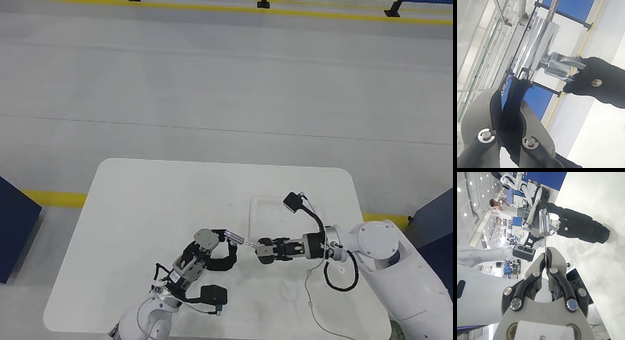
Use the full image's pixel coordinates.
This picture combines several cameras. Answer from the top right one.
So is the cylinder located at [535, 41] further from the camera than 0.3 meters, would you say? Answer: no
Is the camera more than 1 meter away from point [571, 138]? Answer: yes
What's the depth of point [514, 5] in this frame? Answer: 5.90 meters
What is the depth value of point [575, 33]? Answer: 3.43 meters
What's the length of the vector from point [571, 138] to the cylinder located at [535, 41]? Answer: 2.11 meters
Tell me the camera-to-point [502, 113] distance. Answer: 0.11 meters
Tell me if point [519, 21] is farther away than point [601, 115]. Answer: yes
